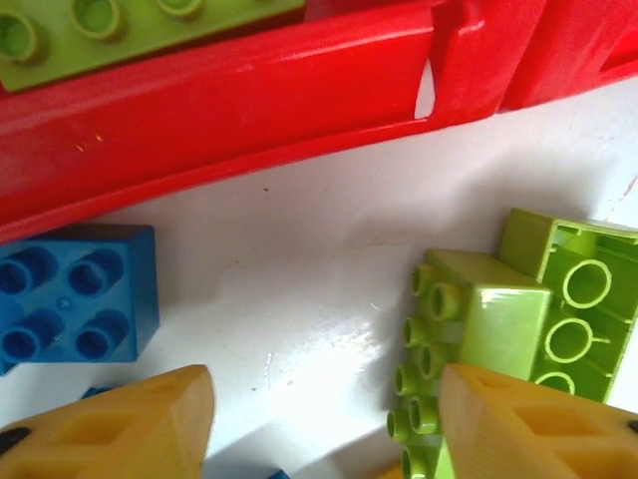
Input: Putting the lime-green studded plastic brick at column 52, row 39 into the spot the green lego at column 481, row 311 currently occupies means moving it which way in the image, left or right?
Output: Right.
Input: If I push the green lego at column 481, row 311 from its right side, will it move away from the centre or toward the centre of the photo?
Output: Toward the centre.
